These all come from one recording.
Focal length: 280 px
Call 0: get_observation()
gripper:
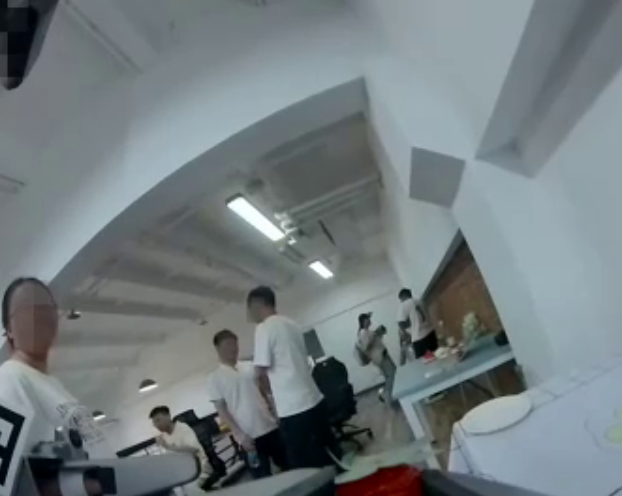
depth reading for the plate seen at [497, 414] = 0.42 m
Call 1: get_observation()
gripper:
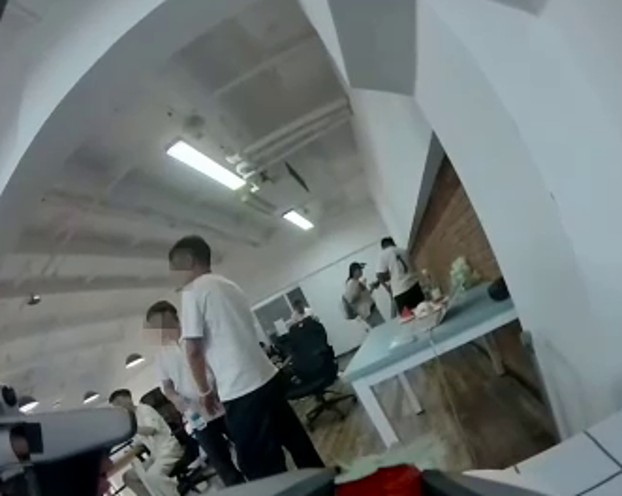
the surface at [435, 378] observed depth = 2.29 m
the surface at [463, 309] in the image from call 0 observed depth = 2.37 m
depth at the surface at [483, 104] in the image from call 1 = 0.48 m
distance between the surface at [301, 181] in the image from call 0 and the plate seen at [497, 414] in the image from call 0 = 3.50 m
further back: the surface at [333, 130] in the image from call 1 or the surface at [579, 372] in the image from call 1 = The surface at [333, 130] in the image from call 1
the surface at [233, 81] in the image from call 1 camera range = 2.48 m
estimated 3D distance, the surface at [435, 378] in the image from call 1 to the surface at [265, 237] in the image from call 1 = 4.41 m
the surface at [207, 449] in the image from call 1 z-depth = 1.59 m
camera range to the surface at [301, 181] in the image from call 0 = 3.69 m
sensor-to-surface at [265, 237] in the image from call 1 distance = 5.92 m
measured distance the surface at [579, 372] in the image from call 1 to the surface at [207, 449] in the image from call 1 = 2.07 m
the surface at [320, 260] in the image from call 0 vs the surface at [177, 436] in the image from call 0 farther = The surface at [320, 260] in the image from call 0
